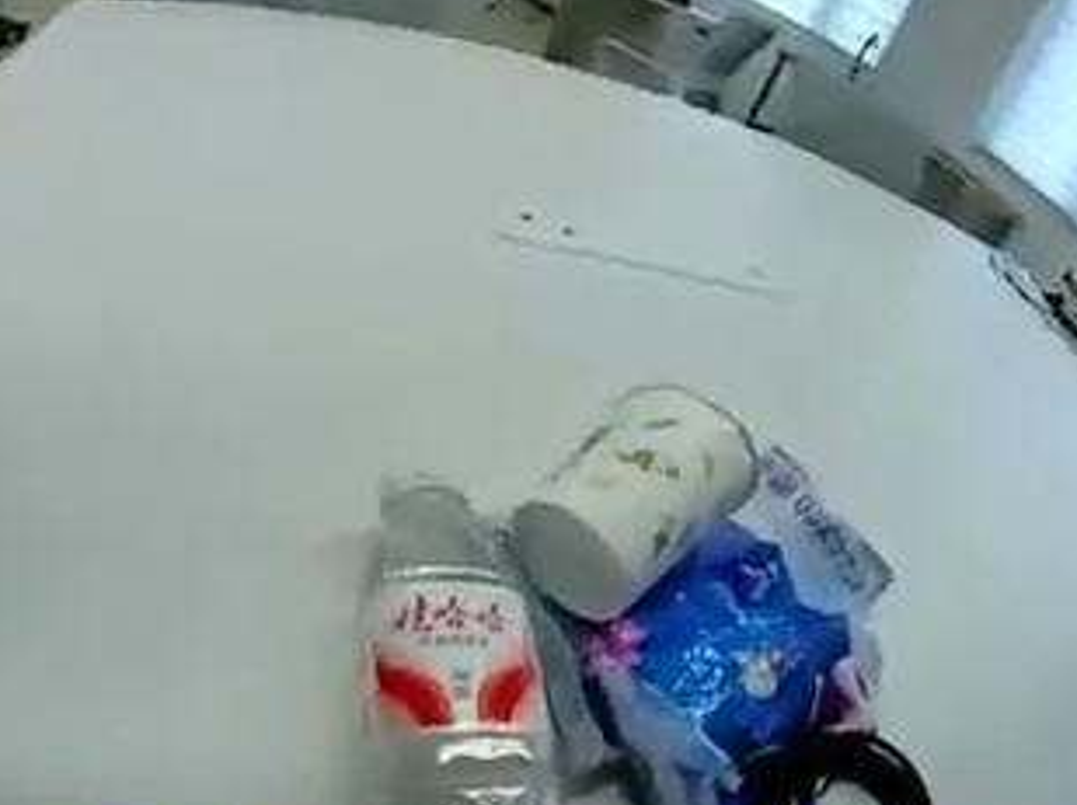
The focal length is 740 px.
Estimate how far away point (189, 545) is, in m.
0.250
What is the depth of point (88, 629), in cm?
21.5
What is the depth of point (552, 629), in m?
0.255
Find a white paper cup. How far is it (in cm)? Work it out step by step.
Location: (667, 468)
Opposite edges: (580, 447), (686, 553)
Size in the image = sqrt((686 - 580)**2 + (553 - 447)**2) = 150 px
Real size ~ 5.3 cm
Depth = focal length * real size / size in the image = 740 * 5.3 / 150 = 26.1 cm
